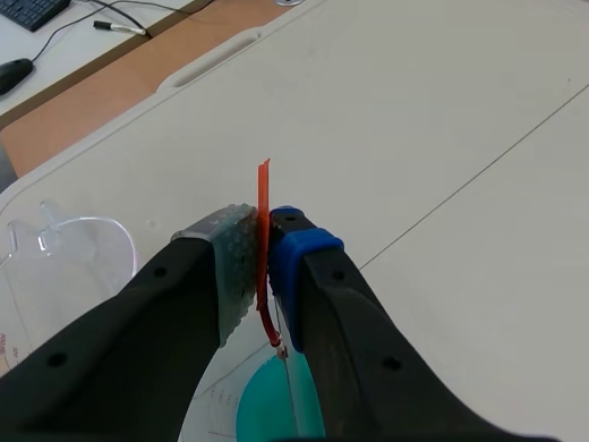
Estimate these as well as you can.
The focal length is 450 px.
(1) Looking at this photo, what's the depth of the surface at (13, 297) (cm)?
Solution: 33.5
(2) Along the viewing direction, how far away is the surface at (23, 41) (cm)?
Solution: 92.8
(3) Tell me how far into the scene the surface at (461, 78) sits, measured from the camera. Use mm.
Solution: 360
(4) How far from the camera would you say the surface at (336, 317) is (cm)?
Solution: 7.6
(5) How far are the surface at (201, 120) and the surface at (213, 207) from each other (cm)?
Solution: 9.7
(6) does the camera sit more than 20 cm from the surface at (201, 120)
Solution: Yes.
